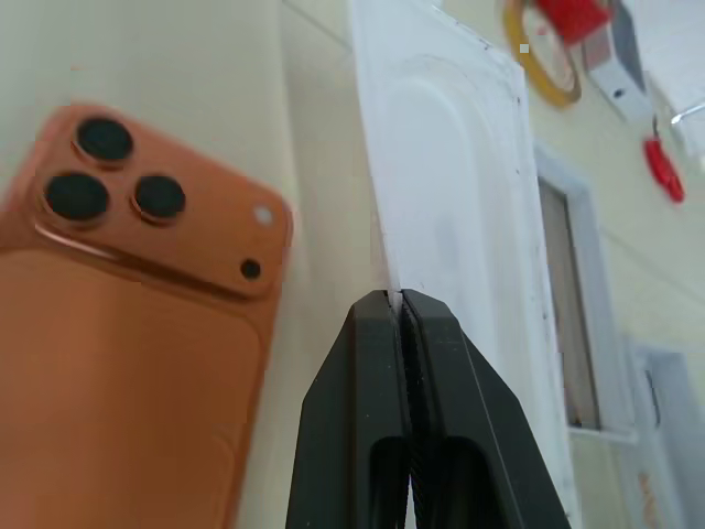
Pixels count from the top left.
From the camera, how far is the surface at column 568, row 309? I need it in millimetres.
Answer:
291 millimetres
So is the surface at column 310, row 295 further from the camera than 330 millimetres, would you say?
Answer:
No
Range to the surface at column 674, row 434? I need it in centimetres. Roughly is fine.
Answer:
31 centimetres
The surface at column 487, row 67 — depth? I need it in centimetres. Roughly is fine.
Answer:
17 centimetres
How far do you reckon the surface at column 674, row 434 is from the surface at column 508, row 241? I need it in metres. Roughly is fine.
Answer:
0.26 metres
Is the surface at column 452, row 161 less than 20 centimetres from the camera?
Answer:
Yes
